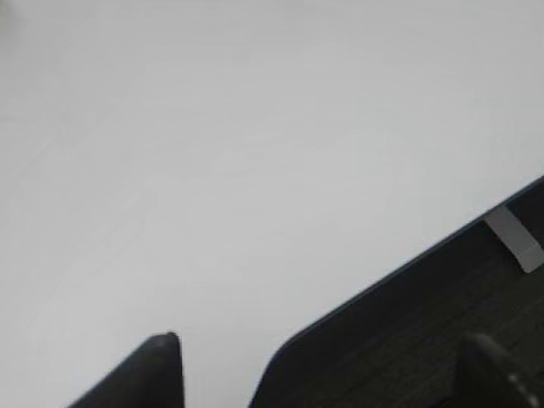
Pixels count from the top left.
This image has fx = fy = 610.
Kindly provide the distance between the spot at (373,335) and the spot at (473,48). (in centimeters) 70.0
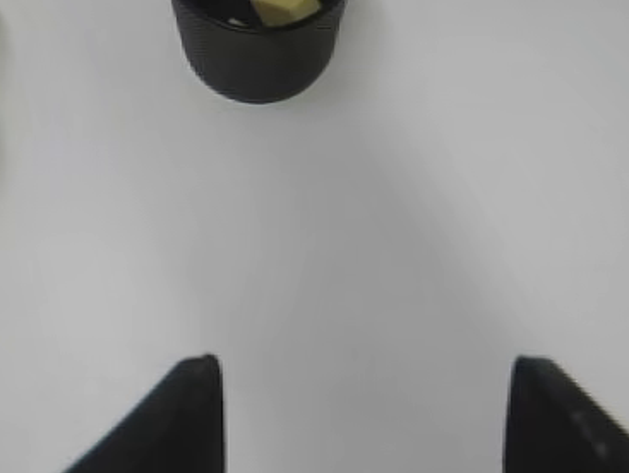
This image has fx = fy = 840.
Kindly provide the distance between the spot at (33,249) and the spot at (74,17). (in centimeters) 11.6
